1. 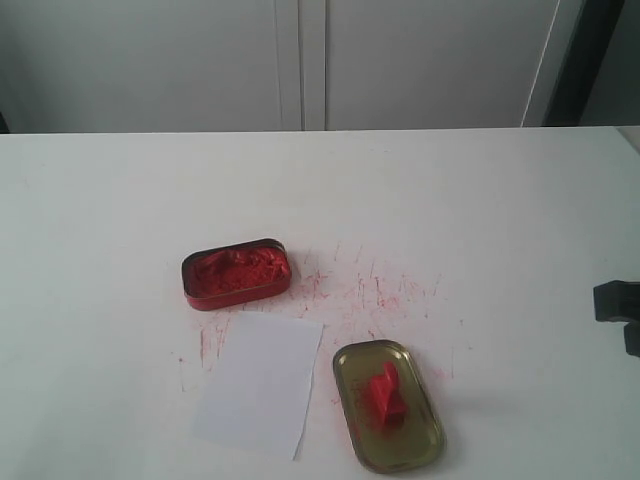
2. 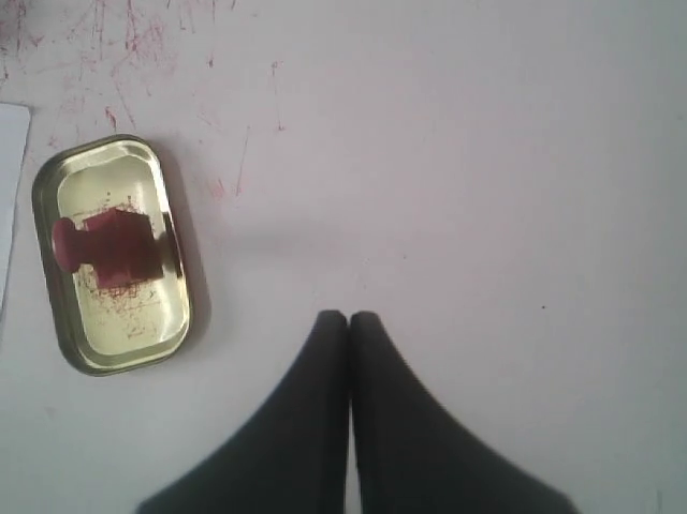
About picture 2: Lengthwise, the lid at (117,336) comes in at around 13.4 centimetres.
